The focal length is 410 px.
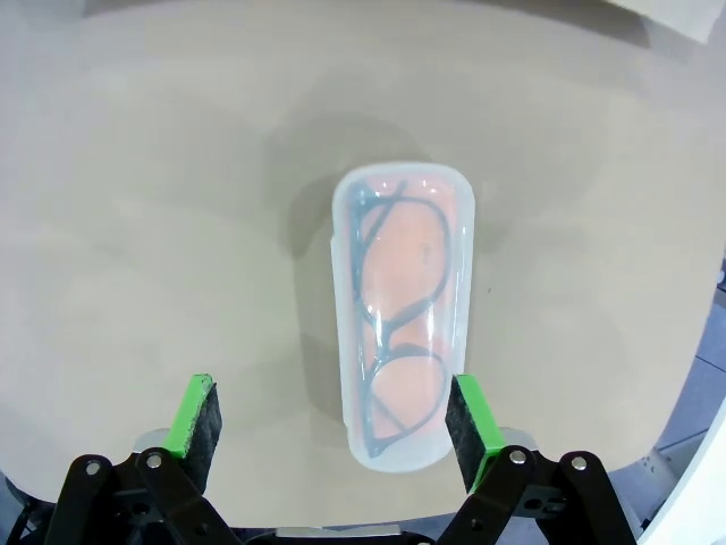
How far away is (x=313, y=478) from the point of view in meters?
0.245

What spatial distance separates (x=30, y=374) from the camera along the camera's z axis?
19.7cm

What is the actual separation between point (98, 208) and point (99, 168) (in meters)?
0.020

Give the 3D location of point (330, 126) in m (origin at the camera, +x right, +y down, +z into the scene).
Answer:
(-0.014, -0.067, 0.171)

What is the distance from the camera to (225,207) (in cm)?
17.8

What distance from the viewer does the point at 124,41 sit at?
0.143 metres

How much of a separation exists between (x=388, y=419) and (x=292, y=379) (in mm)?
63

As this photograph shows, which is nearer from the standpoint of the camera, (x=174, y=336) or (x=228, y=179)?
(x=228, y=179)

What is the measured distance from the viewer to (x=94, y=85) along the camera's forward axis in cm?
14.8

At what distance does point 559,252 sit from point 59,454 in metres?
0.363

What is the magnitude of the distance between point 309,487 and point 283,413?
2.68 inches

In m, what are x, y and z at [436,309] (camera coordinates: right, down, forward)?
(0.037, 0.015, 0.209)

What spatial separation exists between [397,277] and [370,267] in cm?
1.5

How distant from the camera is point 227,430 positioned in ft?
0.735

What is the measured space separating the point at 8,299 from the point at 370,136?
227 mm

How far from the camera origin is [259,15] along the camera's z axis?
0.488ft

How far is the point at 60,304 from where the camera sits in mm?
184

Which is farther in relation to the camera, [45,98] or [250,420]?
[250,420]

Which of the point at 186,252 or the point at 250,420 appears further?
the point at 250,420

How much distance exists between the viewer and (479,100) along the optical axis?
17.3 cm

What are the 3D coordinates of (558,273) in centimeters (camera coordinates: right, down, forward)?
(10.9, -0.4, 21.1)
